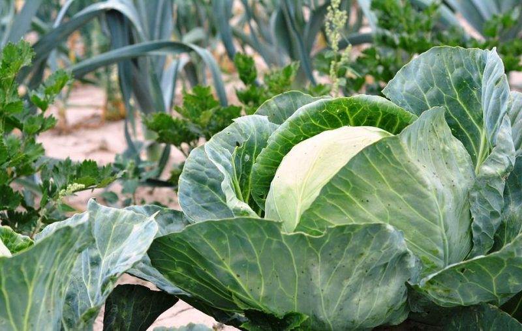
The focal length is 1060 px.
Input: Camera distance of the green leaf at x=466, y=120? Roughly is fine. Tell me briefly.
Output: Maybe 1169 mm.
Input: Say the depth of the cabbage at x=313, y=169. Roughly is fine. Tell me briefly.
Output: Estimated at 1050 mm.
